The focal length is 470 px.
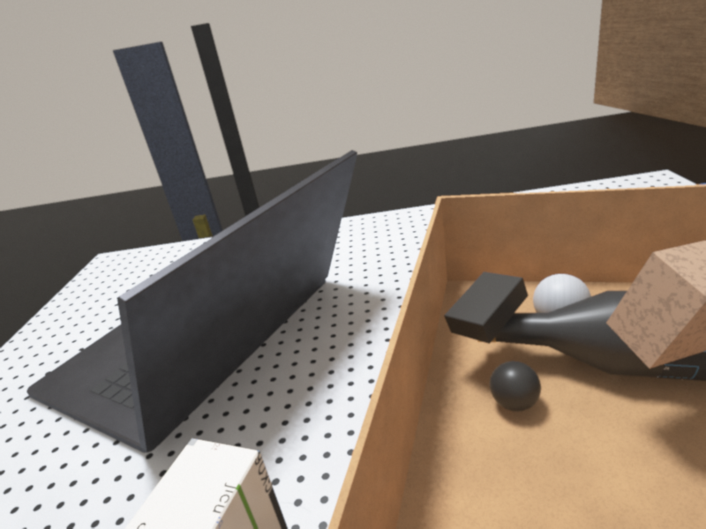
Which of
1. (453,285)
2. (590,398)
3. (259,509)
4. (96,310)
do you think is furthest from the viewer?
(96,310)

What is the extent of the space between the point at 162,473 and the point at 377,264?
0.39 metres

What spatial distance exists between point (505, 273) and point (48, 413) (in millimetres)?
553

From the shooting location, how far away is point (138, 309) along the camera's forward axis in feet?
1.06

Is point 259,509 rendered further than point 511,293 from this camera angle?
No

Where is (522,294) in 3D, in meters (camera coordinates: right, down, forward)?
(0.160, 0.029, 0.440)

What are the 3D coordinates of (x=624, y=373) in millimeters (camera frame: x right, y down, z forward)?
(236, 95, 407)

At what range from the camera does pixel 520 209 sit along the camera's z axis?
54.4 centimetres

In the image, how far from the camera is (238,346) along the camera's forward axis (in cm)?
50.5

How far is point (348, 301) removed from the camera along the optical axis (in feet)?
2.03

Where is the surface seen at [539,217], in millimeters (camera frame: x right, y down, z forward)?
(216, -55, 542)

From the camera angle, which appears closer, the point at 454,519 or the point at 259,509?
the point at 259,509

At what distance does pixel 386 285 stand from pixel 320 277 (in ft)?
0.29

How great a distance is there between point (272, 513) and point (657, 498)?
0.28m

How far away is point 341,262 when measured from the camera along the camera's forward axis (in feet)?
2.35

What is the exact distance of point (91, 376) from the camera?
54.1cm

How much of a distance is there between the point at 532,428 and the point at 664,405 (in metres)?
0.11

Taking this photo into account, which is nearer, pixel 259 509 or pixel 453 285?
pixel 259 509

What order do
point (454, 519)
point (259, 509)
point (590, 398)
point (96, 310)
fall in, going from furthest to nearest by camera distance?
point (96, 310)
point (590, 398)
point (454, 519)
point (259, 509)

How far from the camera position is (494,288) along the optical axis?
440mm

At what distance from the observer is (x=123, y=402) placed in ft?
1.62

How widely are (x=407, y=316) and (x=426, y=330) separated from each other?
96mm

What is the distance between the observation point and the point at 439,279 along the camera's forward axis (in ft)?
1.79
